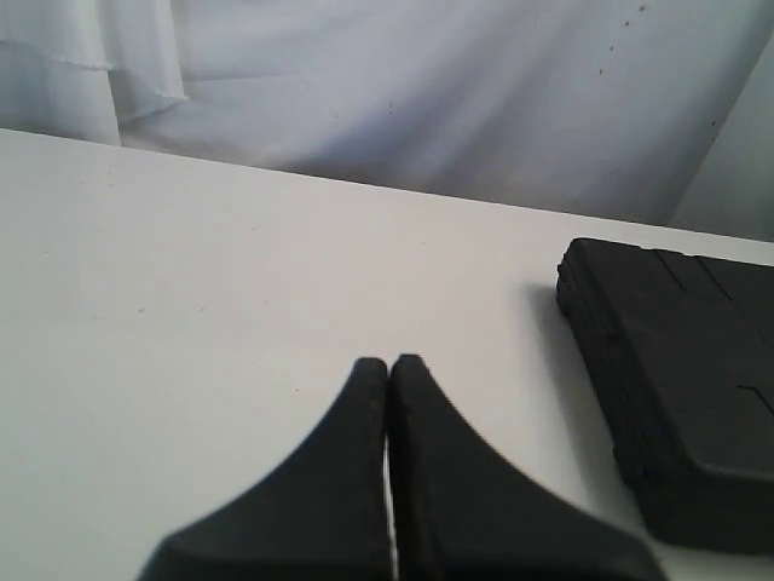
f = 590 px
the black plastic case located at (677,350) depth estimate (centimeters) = 39
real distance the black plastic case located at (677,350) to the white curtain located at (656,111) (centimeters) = 58
